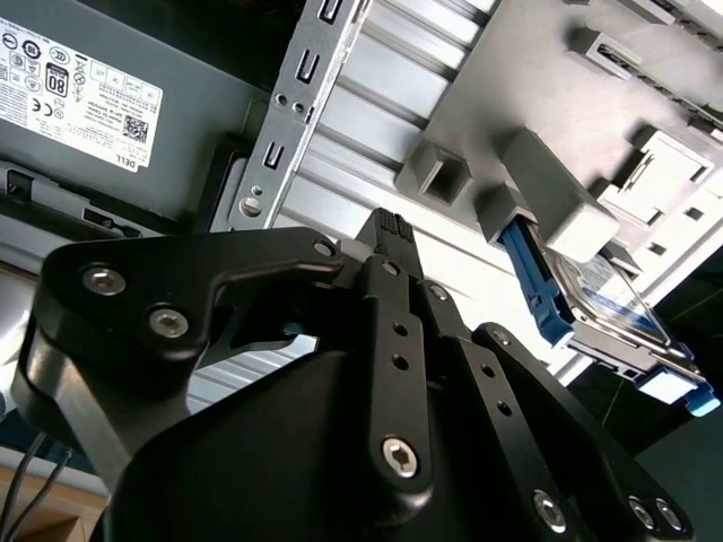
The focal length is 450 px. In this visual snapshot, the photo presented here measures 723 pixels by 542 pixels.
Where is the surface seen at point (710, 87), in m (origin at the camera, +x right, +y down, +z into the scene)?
(0.248, -0.129, 0.314)

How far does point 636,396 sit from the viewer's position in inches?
63.99

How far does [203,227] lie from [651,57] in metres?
0.317

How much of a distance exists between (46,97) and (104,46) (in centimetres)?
3.7

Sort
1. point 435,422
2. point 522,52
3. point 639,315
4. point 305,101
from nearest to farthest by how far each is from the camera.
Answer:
point 435,422 → point 305,101 → point 639,315 → point 522,52

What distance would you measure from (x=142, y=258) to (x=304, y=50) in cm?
11.2

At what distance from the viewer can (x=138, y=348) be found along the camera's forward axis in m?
0.066

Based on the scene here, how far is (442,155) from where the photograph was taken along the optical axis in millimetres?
327

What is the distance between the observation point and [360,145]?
1.165 ft

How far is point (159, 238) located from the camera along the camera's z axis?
88mm

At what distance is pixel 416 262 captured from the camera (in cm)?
14.0

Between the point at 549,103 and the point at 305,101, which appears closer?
the point at 305,101

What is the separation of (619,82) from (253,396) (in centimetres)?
35.2

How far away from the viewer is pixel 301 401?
7.5 centimetres

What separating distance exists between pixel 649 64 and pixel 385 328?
0.330 metres

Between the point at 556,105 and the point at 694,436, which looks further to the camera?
the point at 694,436

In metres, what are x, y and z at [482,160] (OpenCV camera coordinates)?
(0.097, -0.085, 0.353)

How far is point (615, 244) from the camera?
14.90 inches

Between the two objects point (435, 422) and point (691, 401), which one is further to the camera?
point (691, 401)

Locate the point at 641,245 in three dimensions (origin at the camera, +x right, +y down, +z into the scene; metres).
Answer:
(0.246, -0.020, 0.388)

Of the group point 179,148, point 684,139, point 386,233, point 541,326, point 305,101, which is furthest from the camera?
point 684,139

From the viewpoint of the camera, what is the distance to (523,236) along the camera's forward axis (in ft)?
1.050

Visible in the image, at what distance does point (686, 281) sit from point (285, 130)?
1.554 meters
